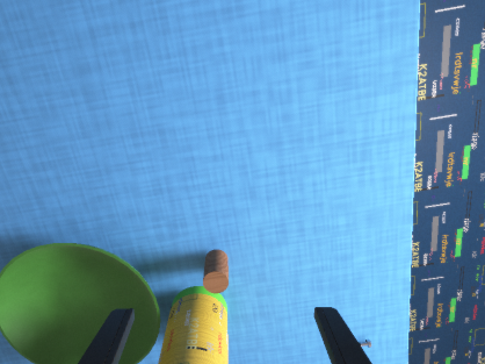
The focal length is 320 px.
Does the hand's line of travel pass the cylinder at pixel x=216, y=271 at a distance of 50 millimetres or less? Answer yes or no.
No.

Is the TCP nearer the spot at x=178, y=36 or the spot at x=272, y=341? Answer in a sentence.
Of the spot at x=178, y=36 and the spot at x=272, y=341, the one the claw is nearest to is the spot at x=178, y=36.

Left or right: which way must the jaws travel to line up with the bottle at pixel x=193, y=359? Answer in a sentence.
In this image, the bottle at pixel x=193, y=359 sits on the gripper's left.

